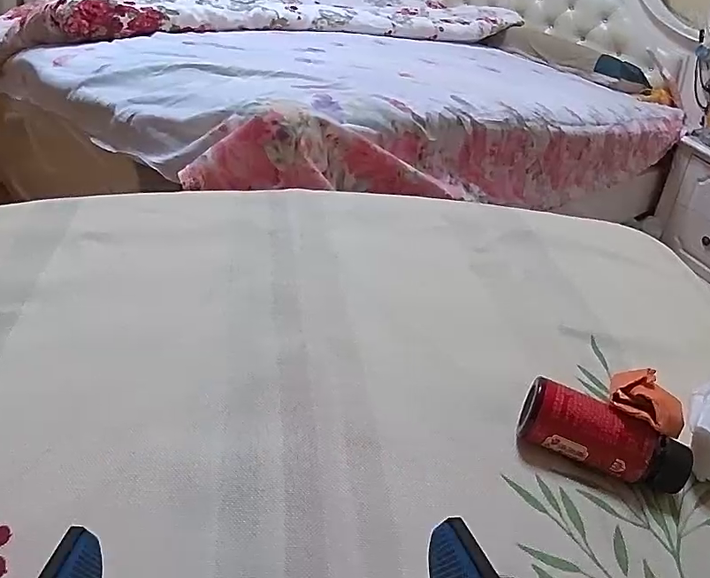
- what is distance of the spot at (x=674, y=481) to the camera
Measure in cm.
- 17 cm
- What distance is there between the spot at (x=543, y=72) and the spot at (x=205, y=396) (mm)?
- 1580 mm
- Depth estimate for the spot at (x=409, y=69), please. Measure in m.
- 0.92 m
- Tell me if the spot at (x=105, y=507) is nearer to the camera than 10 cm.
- no
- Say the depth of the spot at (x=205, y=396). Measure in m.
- 0.18 m
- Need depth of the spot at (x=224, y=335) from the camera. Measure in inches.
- 8 in
